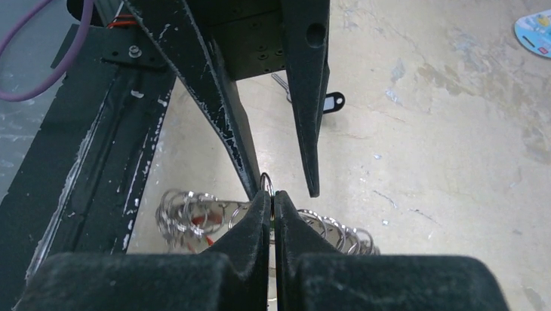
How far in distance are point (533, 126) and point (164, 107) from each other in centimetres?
42.6

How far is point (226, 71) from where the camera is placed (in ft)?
0.510

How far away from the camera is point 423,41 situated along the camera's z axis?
43.2 centimetres

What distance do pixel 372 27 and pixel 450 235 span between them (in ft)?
0.910

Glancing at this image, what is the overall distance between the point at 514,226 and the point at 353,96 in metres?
0.212

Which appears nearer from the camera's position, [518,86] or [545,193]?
[545,193]

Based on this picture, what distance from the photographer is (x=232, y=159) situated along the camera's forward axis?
153mm

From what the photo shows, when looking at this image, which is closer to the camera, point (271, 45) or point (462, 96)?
point (271, 45)

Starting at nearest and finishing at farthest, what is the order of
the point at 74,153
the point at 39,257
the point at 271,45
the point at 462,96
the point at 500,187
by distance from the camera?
the point at 271,45
the point at 39,257
the point at 74,153
the point at 500,187
the point at 462,96

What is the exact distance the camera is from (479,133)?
373 millimetres

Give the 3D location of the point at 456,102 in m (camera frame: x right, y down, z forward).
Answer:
(0.216, -0.063, 0.390)

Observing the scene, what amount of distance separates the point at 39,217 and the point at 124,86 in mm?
150

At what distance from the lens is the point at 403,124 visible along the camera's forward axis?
1.204ft

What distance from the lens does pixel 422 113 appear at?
37.7cm

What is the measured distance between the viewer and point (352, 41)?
0.418m

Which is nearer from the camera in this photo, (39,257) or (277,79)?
(39,257)

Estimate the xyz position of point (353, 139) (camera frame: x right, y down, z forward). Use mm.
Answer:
(83, -17, 351)

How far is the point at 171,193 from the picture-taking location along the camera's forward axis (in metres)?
0.303

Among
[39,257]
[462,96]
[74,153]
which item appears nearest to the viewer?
[39,257]

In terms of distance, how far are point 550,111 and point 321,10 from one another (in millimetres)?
426

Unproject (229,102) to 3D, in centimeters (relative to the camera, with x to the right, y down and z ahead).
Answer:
(-2.0, -2.3, 14.2)

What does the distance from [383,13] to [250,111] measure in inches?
9.64

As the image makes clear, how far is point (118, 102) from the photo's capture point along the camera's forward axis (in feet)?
1.102
